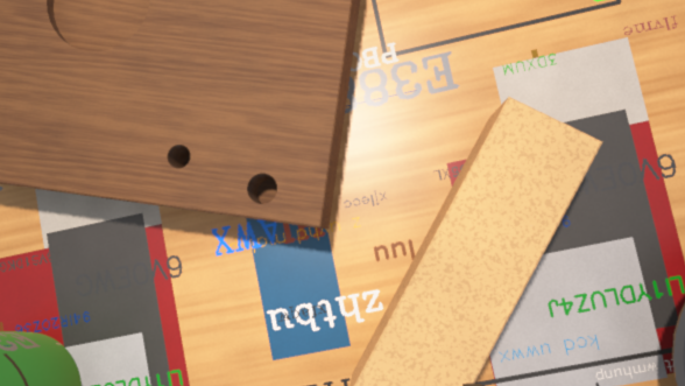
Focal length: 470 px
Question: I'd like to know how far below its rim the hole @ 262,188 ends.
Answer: approx. 1.6 cm

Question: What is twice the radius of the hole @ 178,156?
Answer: approx. 0.9 cm

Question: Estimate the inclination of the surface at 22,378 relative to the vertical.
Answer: approx. 4°

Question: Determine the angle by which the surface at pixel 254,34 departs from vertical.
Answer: approx. 90°

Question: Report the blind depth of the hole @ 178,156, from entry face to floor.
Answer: approx. 1.7 cm

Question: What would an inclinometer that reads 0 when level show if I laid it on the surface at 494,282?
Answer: approx. 0°

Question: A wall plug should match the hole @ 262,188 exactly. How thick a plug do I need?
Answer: approx. 1.2 cm

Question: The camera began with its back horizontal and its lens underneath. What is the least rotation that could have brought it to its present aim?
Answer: approx. 7°

